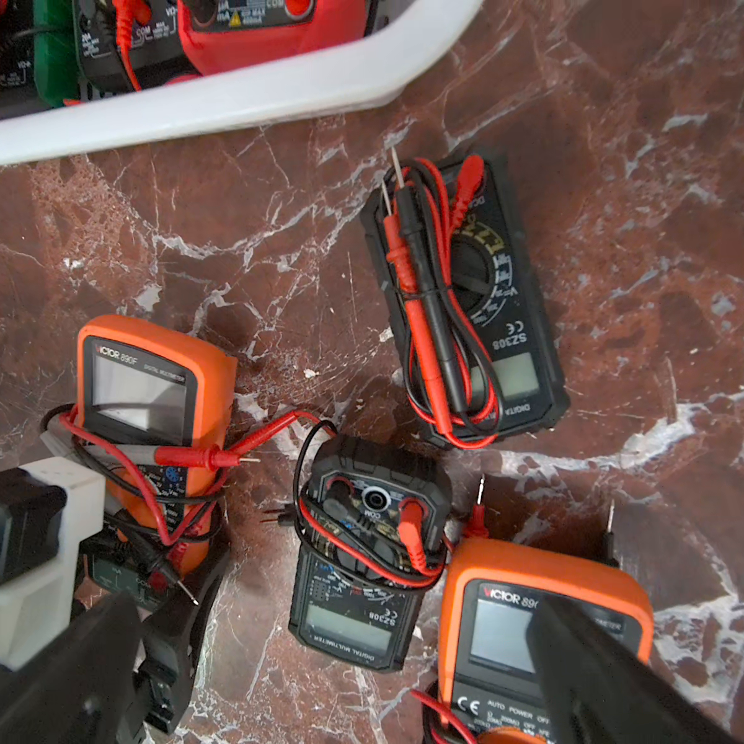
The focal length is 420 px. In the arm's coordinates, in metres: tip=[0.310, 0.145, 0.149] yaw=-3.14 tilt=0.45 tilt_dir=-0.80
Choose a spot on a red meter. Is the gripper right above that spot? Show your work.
Red meter: at (234, 35)
Where the gripper would land: (407, 456)
Error right in the picture ≈ -0.067 m
Error up in the picture ≈ 0.162 m
Picture right, in the arm's axes = (cos(yaw), sin(yaw)) = (cos(-3.14), sin(-3.14)) = (-1.000, -0.002)
Picture up, in the arm's axes = (-sin(yaw), cos(yaw)) = (0.002, -1.000)
Move = error right × picture right + error up × picture up = -0.067 × (-1.000, -0.002) + 0.162 × (0.002, -1.000) = (0.067, -0.162) m
Target = tip + move = (0.310, 0.145) + (0.067, -0.162) = (0.377, -0.017) m
Distance to move = √(0.067² + (-0.162)²) = 0.175 m
Lined up (within 0.02 m)? 0.175 ≥ 0.02, so no
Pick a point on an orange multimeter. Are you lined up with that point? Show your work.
Orange multimeter: at (503, 577)
Where the gripper would land: (407, 456)
Error right in the picture ≈ 0.044 m
Error up in the picture ≈ -0.043 m
Picture right, in the arm's axes = (cos(yaw), sin(yaw)) = (cos(-3.14), sin(-3.14)) = (-1.000, -0.002)
Picture up, in the arm's axes = (-sin(yaw), cos(yaw)) = (0.002, -1.000)
Move = error right × picture right + error up × picture up = 0.044 × (-1.000, -0.002) + (-0.043) × (0.002, -1.000) = (-0.044, 0.043) m
Target = tip + move = (0.310, 0.145) + (-0.044, 0.043) = (0.266, 0.188) m
Distance to move = √((-0.044)² + 0.043²) = 0.062 m
Lined up (within 0.02 m)? 0.062 ≥ 0.02, so no
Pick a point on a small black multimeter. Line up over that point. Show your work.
Small black multimeter: at (354, 615)
Where the gripper would land: (407, 456)
Error right in the picture ≈ -0.025 m
Error up in the picture ≈ -0.083 m
Picture right, in the arm's axes = (cos(yaw), sin(yaw)) = (cos(-3.14), sin(-3.14)) = (-1.000, -0.002)
Picture up, in the arm's axes = (-sin(yaw), cos(yaw)) = (0.002, -1.000)
Move = error right × picture right + error up × picture up = -0.025 × (-1.000, -0.002) + (-0.083) × (0.002, -1.000) = (0.025, 0.083) m
Target = tip + move = (0.310, 0.145) + (0.025, 0.083) = (0.335, 0.228) m
Distance to move = √(0.025² + 0.083²) = 0.087 m
Already lined up (within 0.02 m)? 0.087 ≥ 0.02, so no
